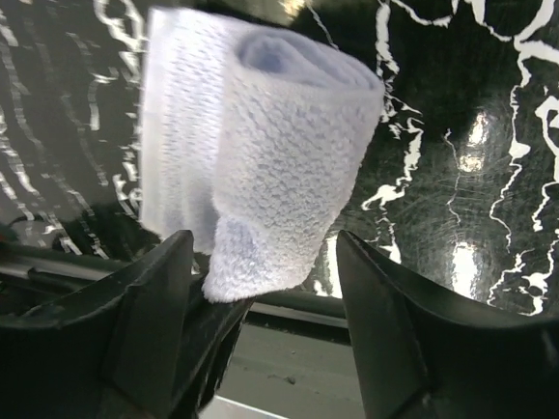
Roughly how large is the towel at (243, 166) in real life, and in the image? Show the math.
True span ≈ 12.6 cm
Edge pixels: (215, 301), (273, 28)
Apparent span = √((273 − 215)² + (301 − 28)²) = 279 px
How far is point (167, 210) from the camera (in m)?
0.221
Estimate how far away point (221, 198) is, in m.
0.167
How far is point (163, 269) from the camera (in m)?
0.109
